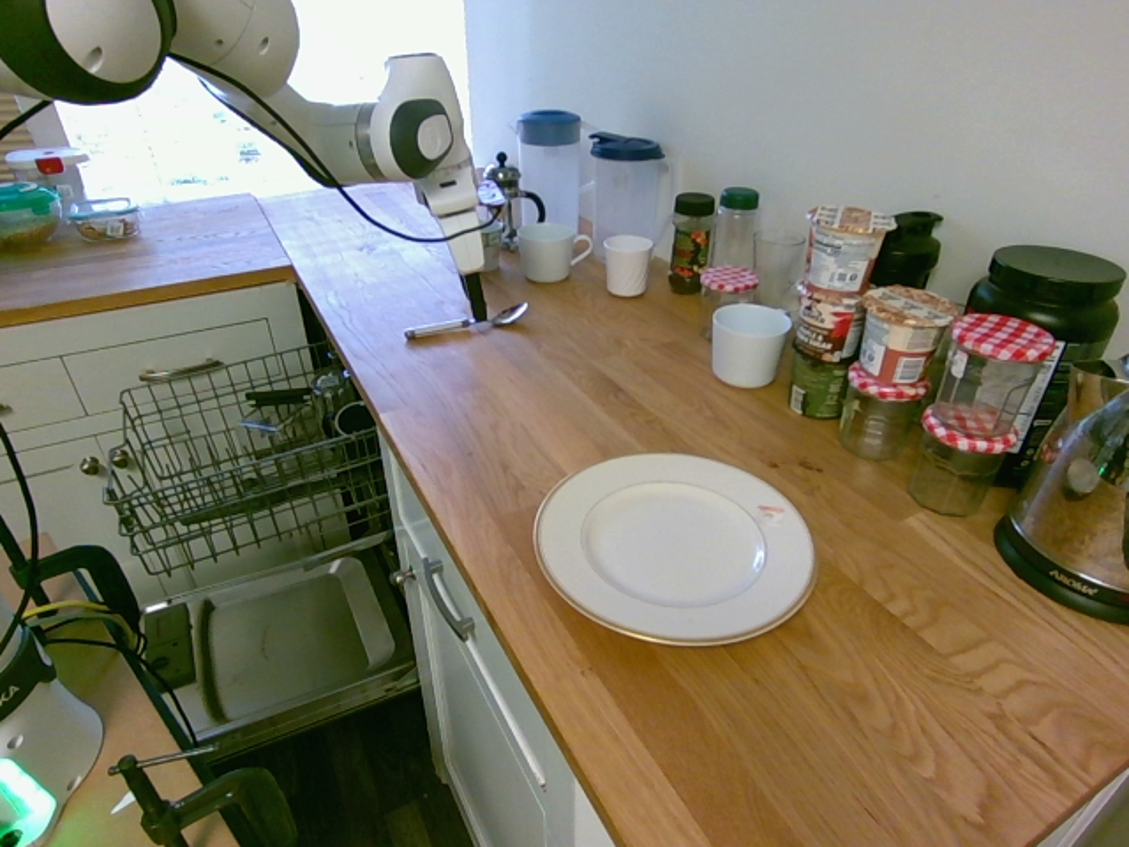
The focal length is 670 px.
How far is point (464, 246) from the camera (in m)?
0.871
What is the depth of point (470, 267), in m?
0.886
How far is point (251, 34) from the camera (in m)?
0.556
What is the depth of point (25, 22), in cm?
38.9
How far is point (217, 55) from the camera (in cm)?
55.4
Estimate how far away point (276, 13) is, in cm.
56.9
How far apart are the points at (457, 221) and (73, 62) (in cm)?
48.0
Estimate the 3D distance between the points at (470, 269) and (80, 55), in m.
0.508
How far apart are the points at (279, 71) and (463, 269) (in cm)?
33.0
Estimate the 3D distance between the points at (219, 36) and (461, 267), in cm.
38.6
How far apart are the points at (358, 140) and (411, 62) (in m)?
0.118
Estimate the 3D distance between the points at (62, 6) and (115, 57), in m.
0.035
